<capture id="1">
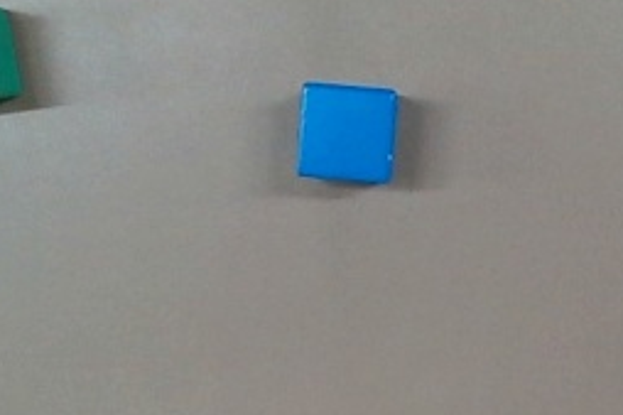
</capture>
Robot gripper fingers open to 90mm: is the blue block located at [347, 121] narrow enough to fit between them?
yes
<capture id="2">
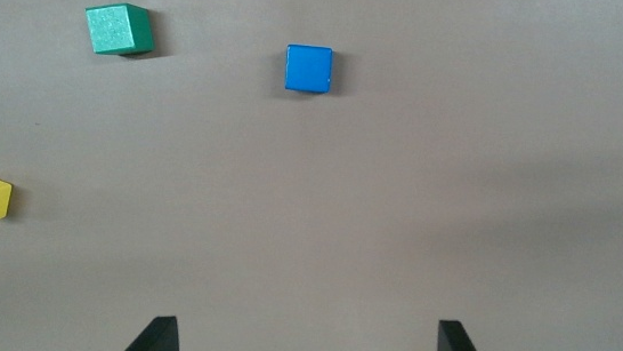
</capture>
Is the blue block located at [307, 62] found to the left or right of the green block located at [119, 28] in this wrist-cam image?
right
